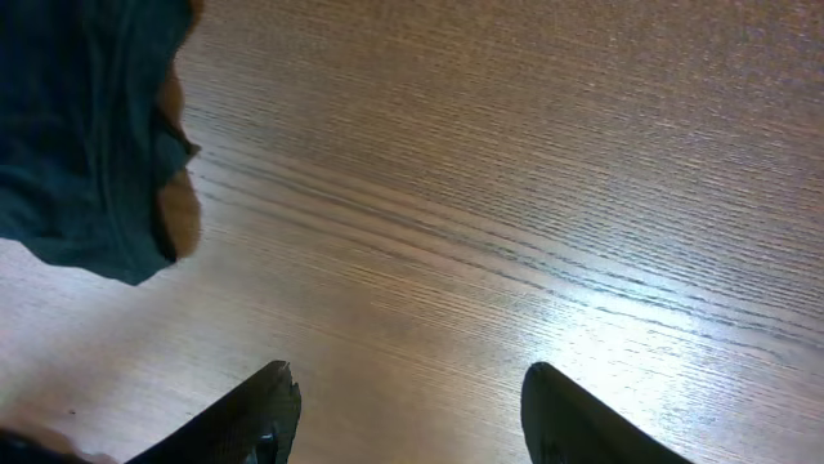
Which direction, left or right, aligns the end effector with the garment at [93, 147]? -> That's left.
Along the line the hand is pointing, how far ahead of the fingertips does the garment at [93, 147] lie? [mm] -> Looks like 155 millimeters.
